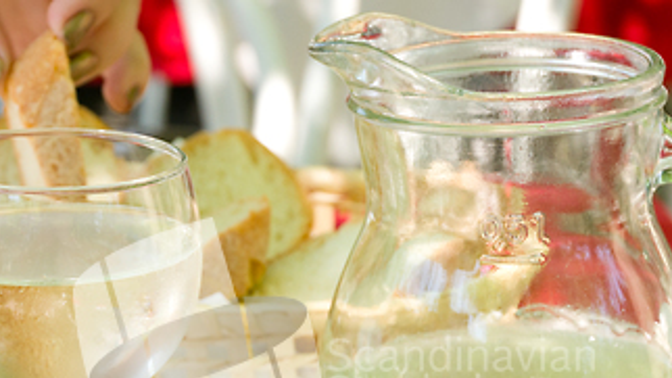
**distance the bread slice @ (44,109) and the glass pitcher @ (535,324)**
It's about 23.2 cm.

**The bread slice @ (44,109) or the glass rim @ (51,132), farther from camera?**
The bread slice is further.

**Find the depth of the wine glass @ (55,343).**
It's 50.2 cm away.

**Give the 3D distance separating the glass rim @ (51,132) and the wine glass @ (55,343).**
I get 7.6 cm.

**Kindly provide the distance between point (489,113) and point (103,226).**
The distance is about 10.9 cm.

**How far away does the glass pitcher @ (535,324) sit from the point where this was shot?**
It's roughly 53.8 cm from the lens.

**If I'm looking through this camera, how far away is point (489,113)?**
Its depth is about 49.9 cm.

